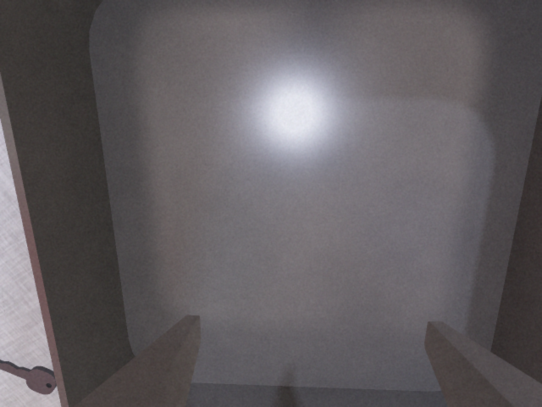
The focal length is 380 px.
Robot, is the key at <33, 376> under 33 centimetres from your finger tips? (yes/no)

yes

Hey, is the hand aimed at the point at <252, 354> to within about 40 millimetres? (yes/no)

no

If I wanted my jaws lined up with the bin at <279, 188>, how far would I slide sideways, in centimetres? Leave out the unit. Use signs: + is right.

-1.1

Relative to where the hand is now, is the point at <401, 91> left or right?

right

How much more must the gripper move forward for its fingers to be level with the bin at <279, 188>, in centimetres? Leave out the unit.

10.9

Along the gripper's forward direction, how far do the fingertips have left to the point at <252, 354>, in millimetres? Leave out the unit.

110

